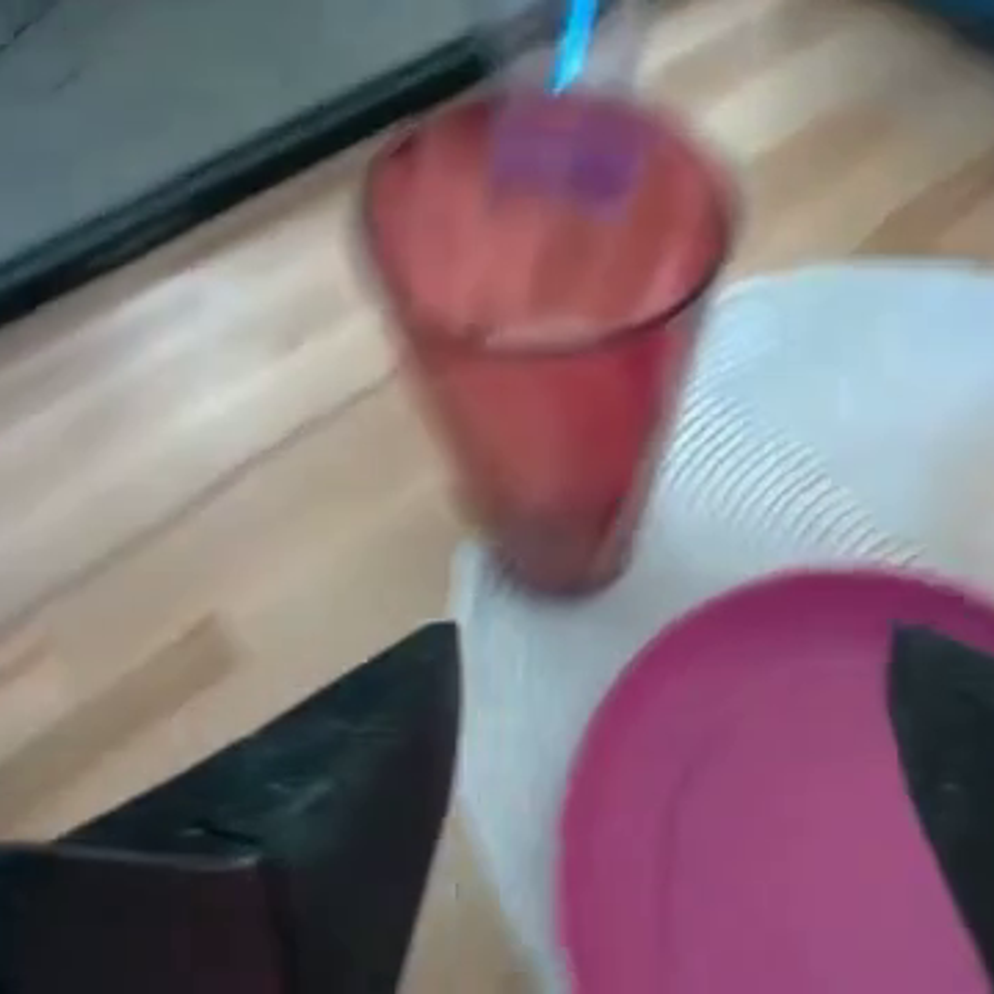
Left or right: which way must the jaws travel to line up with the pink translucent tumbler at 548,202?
The pink translucent tumbler at 548,202? left.
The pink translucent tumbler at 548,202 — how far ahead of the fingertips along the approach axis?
16.5 cm ahead.
